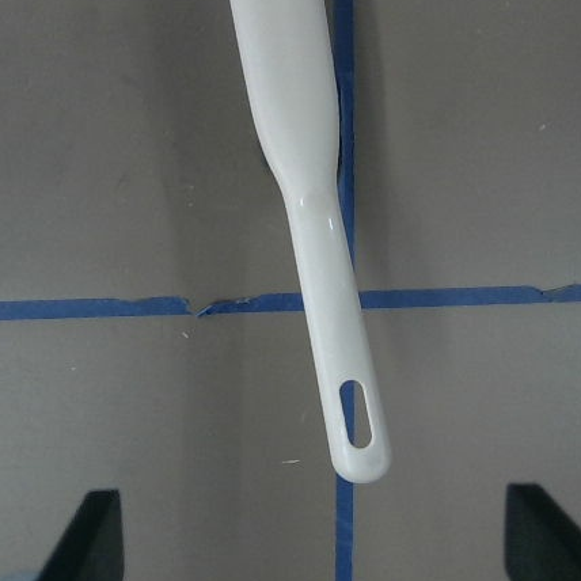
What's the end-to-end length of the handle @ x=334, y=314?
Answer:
0.122 m
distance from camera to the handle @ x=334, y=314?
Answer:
0.260 m
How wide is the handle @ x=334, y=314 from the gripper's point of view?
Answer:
0.023 m
